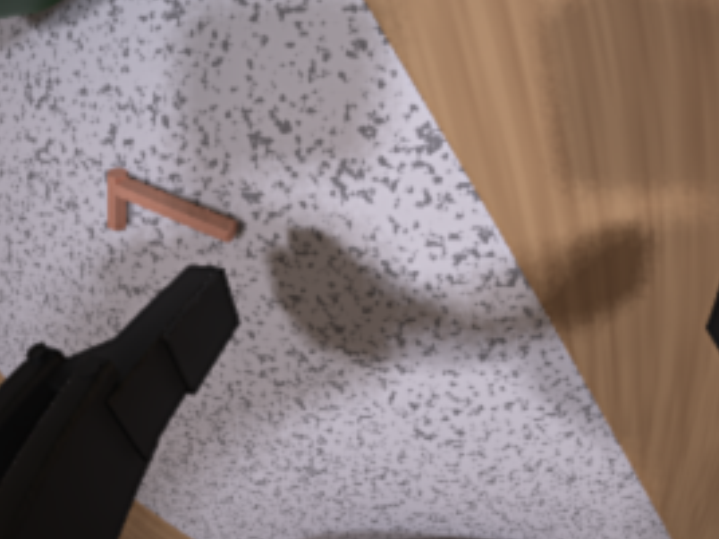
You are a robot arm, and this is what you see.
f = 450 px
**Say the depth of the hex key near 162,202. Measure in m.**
Approximately 0.122 m.

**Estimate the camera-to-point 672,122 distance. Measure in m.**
Approximately 0.088 m.

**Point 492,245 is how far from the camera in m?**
Approximately 0.116 m.

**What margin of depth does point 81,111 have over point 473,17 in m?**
Approximately 0.032 m.

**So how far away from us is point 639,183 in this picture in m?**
Approximately 0.099 m.

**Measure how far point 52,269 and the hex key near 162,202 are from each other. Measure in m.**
Approximately 0.083 m.

